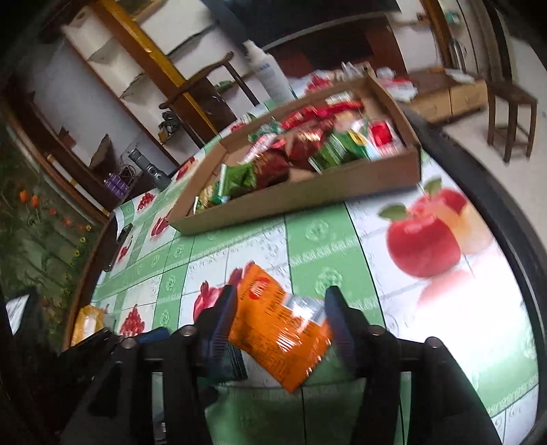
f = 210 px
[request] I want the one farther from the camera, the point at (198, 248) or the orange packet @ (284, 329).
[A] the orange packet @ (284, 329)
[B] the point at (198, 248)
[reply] [B] the point at (198, 248)
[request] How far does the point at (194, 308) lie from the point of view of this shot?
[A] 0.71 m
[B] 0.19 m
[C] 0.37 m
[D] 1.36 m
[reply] [B] 0.19 m
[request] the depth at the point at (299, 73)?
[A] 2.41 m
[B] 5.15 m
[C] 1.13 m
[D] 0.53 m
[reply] [C] 1.13 m
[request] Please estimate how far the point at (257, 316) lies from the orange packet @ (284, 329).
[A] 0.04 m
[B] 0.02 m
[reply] [B] 0.02 m
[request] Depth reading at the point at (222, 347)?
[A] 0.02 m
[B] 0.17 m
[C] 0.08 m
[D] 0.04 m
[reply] [C] 0.08 m
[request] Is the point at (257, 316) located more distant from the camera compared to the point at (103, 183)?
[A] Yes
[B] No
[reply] [B] No
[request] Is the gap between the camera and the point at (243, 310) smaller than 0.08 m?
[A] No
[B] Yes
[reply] [A] No
